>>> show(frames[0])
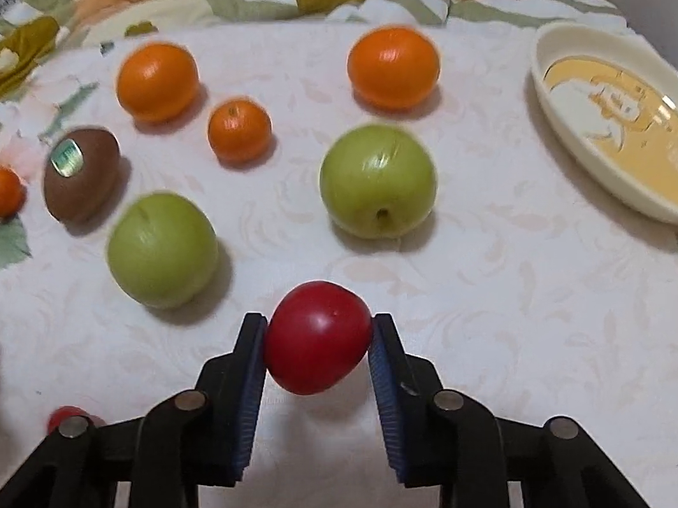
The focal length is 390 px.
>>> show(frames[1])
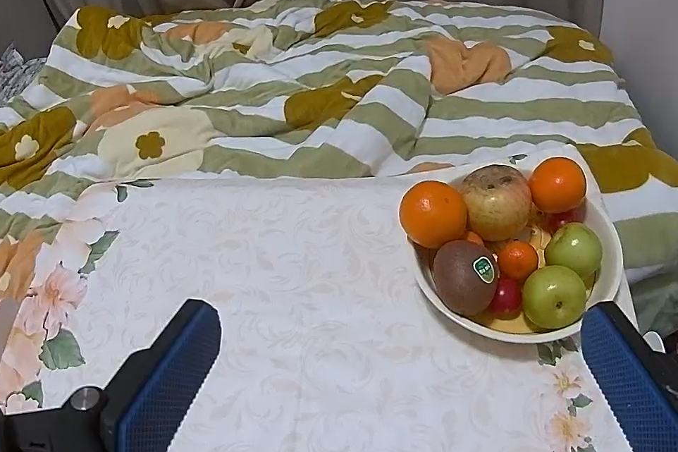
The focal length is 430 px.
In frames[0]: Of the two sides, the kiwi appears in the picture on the left.
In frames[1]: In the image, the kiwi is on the right.
